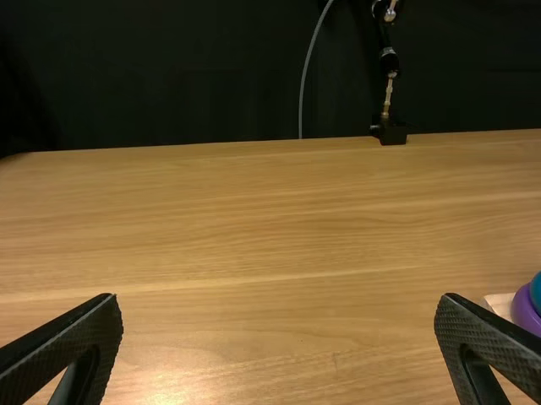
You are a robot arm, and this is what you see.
how far past the spot at pixel [238, 370] is the spot at pixel [144, 213], depth-wise
=> by 17 cm
How far does the spot at pixel [388, 133] lie from the point of view of this shot?
=> Looks like 58 cm.
Estimate the camera's range to the spot at pixel [468, 19].
=> It's 62 cm away.
quick q: the spot at pixel [265, 161] under 100 cm from the cam? (yes/no)
=> Yes
